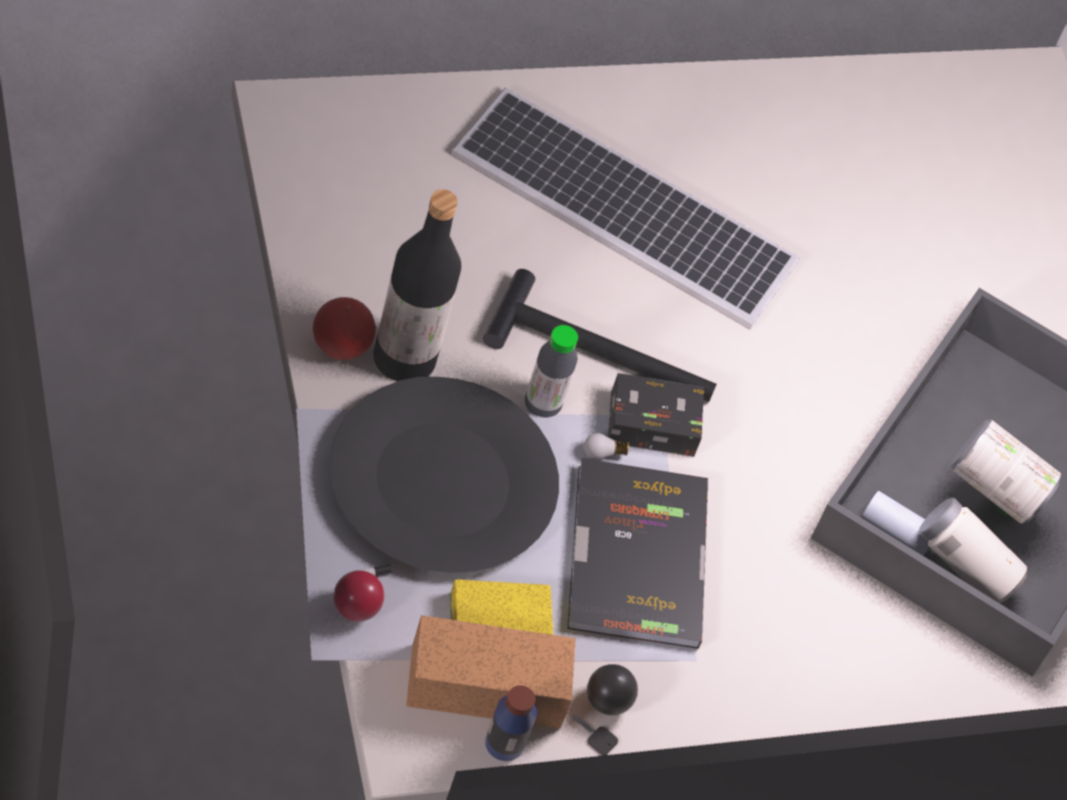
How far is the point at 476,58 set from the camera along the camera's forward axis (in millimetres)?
4597

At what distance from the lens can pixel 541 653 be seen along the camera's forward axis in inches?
122.95

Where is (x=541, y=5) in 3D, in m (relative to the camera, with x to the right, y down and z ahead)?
(0.012, -0.643, 4.686)

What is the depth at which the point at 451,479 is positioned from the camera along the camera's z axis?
330.4cm

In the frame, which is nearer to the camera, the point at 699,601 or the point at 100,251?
the point at 699,601

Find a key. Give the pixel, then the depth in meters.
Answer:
(598, 737), 3.151 meters

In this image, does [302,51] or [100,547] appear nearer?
[100,547]

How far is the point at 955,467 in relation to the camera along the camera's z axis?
10.913ft

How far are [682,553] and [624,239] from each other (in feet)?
1.478

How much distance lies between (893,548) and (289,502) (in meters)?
1.087

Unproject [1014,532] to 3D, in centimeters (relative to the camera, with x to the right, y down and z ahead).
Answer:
(57.0, 15.8, 340.7)

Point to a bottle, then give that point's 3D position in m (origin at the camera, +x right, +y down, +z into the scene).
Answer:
[552,373], at (0.022, -0.030, 3.309)

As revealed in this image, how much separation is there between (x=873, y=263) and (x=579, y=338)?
0.424 m

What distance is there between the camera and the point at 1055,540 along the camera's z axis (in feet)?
11.195

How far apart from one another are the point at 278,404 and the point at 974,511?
3.822 ft

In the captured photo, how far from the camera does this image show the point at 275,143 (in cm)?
354.2

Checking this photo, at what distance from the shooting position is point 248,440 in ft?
13.484

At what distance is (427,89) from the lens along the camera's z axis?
3635 millimetres

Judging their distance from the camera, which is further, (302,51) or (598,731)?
(302,51)
